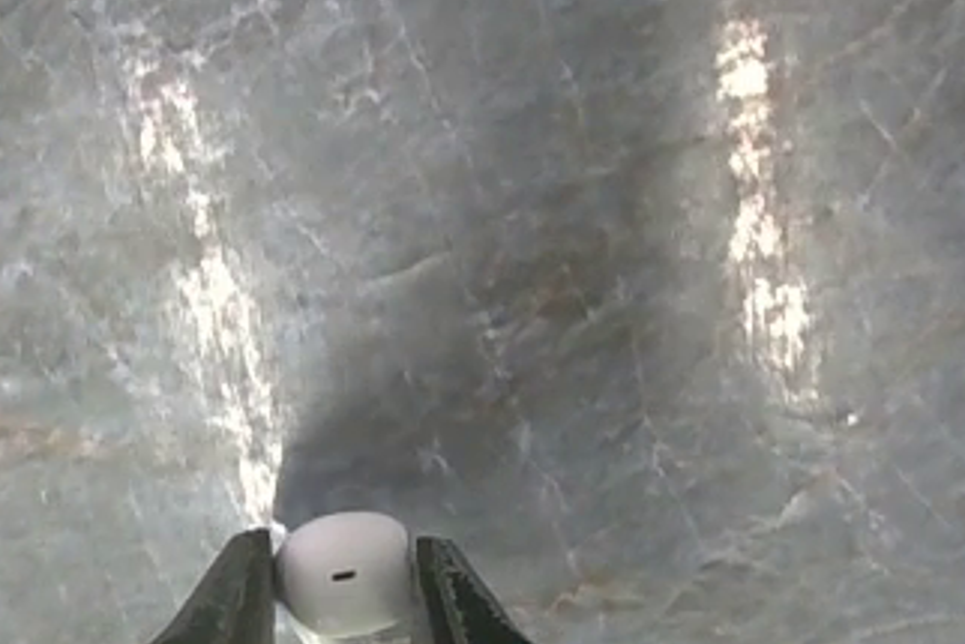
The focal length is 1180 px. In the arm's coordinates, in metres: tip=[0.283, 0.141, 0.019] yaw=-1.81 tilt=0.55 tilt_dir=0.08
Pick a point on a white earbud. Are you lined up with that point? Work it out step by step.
White earbud: at (346, 588)
Going straight down, the gripper lands at: (347, 561)
Error right in the picture ~ 0.001 m
Error up in the picture ~ -0.003 m
Picture right, in the arm's axes = (cos(yaw), sin(yaw)) = (cos(-1.81), sin(-1.81)) = (-0.237, -0.972)
Picture up, in the arm's axes = (-sin(yaw), cos(yaw)) = (0.972, -0.237)
Move = error right * picture right + error up * picture up = 0.001 * (-0.237, -0.972) + (-0.003) * (0.972, -0.237) = (-0.003, 0.000) m
Goal = tip + move = (0.283, 0.141) + (-0.003, 0.000) = (0.280, 0.141) m
Length of the move = sqrt((-0.003)**2 + 0.000**2) = 0.003 m
Lined up (within 0.02 m)? 0.003 < 0.02, so yes
